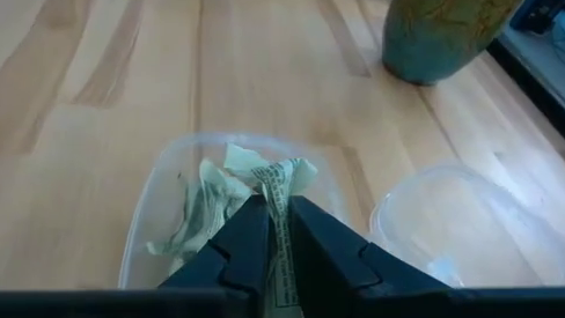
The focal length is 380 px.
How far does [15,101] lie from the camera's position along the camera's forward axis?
0.236m

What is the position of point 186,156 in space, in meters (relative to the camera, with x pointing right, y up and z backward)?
(-0.063, 0.002, -0.244)

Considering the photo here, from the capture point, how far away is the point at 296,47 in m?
0.372

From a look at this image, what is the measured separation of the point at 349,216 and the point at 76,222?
16.1 cm

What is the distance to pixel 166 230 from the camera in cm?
20.2

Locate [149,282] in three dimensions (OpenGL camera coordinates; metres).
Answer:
(-0.064, -0.060, -0.179)

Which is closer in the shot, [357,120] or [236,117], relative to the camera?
[236,117]

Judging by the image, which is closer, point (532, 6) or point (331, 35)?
point (331, 35)

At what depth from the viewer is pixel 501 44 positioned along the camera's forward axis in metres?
0.462

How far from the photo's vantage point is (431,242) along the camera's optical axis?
0.251m

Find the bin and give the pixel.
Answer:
(185,205)

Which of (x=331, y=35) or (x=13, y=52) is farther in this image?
(x=331, y=35)

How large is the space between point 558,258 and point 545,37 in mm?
3488

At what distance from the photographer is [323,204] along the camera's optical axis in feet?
0.808

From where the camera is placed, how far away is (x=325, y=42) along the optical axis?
395mm

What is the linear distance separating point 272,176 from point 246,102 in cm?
19.9

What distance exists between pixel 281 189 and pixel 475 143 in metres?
0.287

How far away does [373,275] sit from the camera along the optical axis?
0.216 feet
